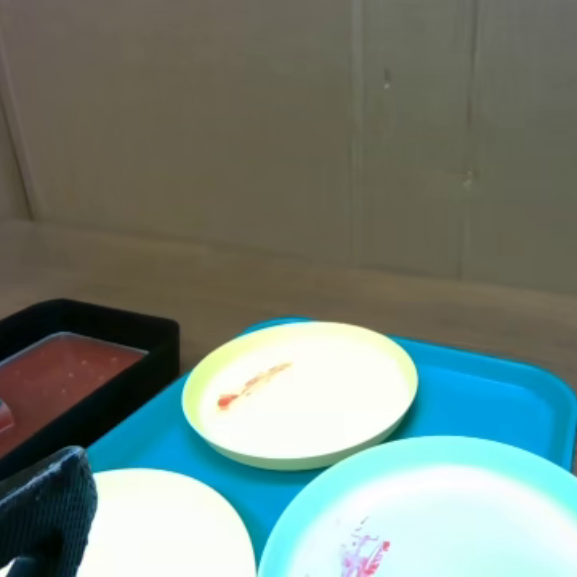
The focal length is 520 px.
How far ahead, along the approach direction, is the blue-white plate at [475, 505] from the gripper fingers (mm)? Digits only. 153
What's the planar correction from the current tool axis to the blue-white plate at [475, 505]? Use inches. right: 3.1 / down: 6.8
